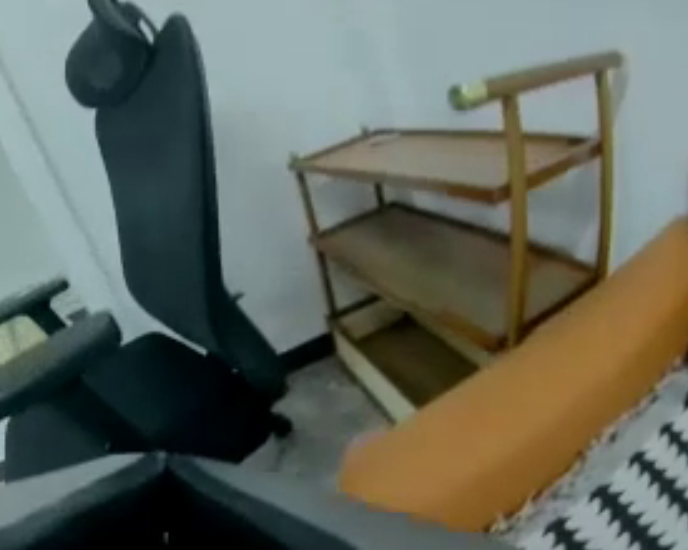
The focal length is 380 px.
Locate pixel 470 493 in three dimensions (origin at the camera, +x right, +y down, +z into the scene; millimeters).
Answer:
(148, 224, 404)

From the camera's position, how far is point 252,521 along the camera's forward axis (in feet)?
0.234

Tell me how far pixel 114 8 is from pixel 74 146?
0.510 m

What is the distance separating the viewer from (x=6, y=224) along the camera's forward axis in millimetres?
822

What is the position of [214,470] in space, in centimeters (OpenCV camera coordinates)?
(-3.0, 5.2, 9.0)

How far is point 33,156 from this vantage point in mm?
723

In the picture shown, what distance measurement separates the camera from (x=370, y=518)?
0.078m

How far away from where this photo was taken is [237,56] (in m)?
0.881

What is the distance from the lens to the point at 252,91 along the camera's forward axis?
0.923m

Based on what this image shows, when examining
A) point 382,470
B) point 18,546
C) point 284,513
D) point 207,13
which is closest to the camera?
point 18,546

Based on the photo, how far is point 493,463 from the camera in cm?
42.1

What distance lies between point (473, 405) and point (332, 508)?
459 mm

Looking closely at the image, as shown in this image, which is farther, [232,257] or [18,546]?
[232,257]

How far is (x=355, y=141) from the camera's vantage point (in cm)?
105.1

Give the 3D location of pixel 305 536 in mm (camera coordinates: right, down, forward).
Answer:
(-4, 51, 69)

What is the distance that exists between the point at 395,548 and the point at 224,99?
1012 millimetres

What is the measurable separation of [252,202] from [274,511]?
0.996m

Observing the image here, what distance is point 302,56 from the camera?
37.58 inches

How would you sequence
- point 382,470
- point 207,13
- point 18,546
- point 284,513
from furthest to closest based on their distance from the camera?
point 207,13, point 382,470, point 284,513, point 18,546

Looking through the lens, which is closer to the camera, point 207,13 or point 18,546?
point 18,546

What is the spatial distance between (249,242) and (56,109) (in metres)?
0.639

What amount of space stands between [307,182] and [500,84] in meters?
0.581
